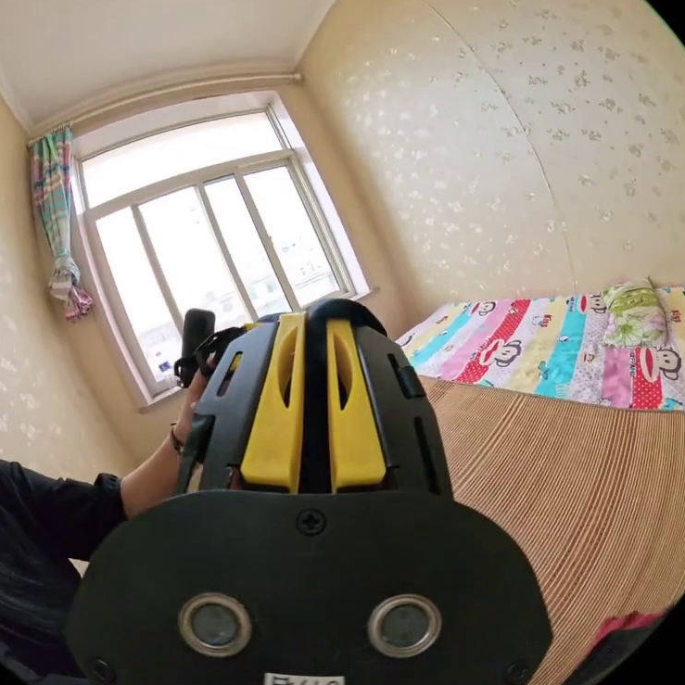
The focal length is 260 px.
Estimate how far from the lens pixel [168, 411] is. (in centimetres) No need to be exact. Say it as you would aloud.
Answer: One hundred thirty-five centimetres.
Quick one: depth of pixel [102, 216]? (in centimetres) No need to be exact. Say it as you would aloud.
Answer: One hundred fourteen centimetres.
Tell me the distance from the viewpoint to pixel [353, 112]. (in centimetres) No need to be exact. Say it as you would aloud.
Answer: One hundred forty-two centimetres.
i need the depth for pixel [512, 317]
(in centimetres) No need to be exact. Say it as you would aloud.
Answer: One hundred eleven centimetres.
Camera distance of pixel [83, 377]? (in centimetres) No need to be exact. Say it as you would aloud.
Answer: One hundred three centimetres.
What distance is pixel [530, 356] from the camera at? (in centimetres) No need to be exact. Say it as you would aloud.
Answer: Eighty-one centimetres.
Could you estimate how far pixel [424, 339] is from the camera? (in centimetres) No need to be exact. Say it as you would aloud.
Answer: One hundred thirty-six centimetres.
